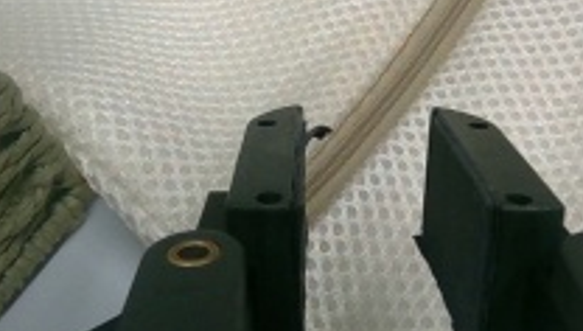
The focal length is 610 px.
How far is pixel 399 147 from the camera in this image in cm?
14.5

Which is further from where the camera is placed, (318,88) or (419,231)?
(318,88)

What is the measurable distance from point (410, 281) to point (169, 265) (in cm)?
6.5

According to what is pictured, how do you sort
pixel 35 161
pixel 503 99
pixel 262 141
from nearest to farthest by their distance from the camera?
1. pixel 262 141
2. pixel 35 161
3. pixel 503 99

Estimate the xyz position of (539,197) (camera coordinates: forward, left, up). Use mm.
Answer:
(78, -33, -4)

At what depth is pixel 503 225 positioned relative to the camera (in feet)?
0.251

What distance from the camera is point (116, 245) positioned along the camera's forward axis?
14.8 cm

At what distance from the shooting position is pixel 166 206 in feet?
0.422

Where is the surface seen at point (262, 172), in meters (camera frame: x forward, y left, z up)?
(0.090, 0.004, -0.001)

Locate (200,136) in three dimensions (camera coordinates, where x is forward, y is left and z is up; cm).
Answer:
(14.4, 2.1, 0.7)

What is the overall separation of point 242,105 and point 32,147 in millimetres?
51

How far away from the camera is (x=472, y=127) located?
0.099 metres

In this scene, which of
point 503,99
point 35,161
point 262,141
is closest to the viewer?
point 262,141

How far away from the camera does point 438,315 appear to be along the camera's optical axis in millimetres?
117

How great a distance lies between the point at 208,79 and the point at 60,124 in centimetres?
3.8

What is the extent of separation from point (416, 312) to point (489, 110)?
57 mm

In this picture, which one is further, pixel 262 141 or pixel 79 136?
pixel 79 136

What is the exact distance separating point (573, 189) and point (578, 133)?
17mm

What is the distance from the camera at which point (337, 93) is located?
6.14 inches

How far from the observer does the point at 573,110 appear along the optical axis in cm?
14.7

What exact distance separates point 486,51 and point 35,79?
0.370 feet

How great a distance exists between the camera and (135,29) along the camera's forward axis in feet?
0.556
